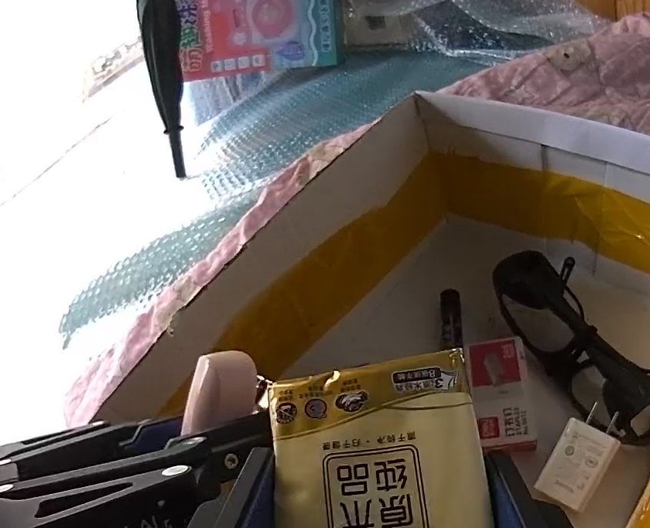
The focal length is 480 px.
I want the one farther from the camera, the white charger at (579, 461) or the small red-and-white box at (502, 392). The small red-and-white box
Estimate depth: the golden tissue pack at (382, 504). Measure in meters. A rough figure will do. 0.10 m
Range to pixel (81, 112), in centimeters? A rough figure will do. 336 cm
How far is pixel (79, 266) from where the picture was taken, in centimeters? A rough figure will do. 60 cm
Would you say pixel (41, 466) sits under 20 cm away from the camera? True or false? True
